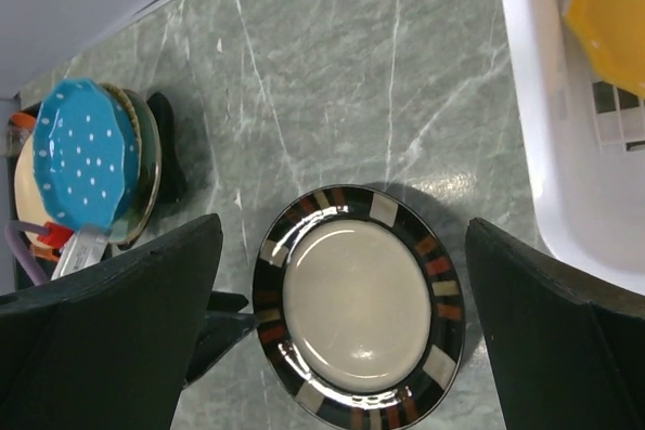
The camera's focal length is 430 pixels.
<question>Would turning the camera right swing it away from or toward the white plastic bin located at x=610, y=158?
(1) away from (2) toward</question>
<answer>2</answer>
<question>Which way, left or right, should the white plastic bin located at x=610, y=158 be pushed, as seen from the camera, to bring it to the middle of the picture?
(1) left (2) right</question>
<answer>1</answer>
